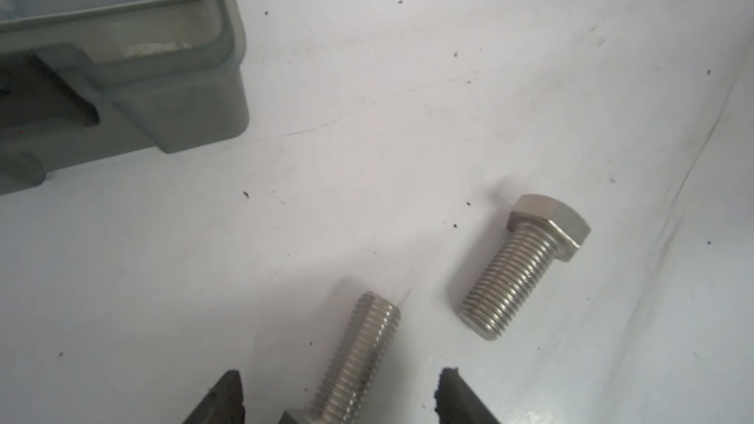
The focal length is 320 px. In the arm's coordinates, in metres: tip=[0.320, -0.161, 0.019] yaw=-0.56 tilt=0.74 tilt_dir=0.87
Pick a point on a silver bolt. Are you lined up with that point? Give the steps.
Silver bolt: pixel (356, 364)
Spot straight below the gripper: (338, 391)
Offset right in the image ≈ 0.006 m
Offset up in the image ≈ 0.008 m
Image right, in the arm's axes = (cos(yaw), sin(yaw)) = (cos(-0.56), sin(-0.56)) = (0.847, -0.531)
Image up, in the arm's axes = (-sin(yaw), cos(yaw)) = (0.531, 0.847)
Move = offset right × image right + offset up × image up = 0.006 × (0.847, -0.531) + 0.008 × (0.531, 0.847) = (0.009, 0.004) m
Goal = tip + move = (0.320, -0.161) + (0.009, 0.004) = (0.329, -0.157) m
Distance to move = √(0.009² + 0.004²) = 0.010 m
Lined up (within 0.02 m)? 0.010 < 0.02, so yes
